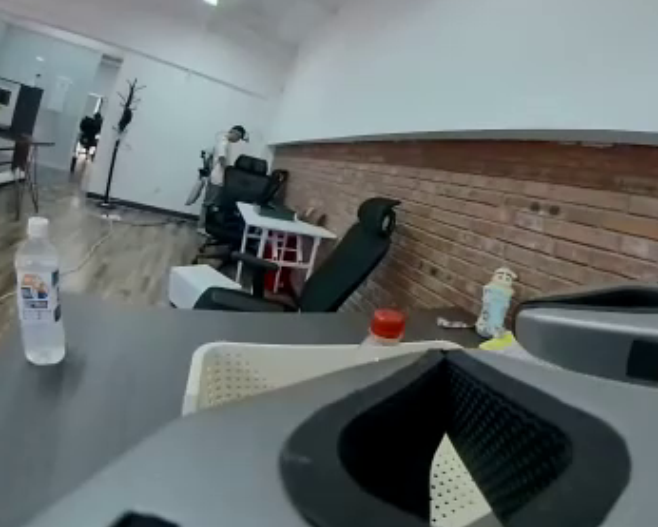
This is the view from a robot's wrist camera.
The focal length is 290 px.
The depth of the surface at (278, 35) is 13 ft.
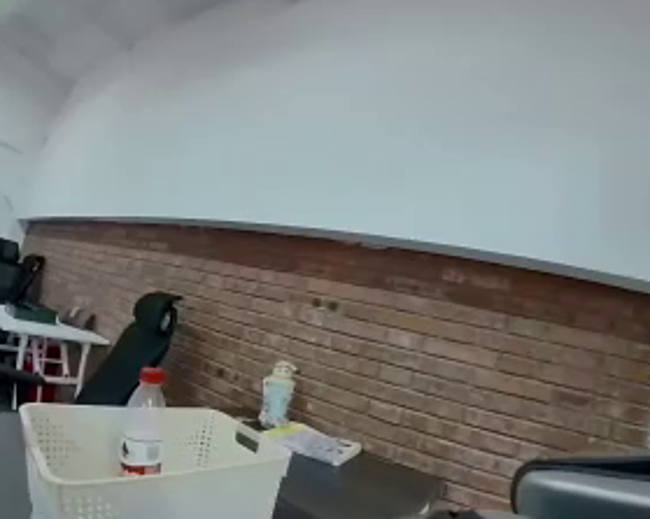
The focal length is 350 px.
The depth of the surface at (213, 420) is 2 ft.
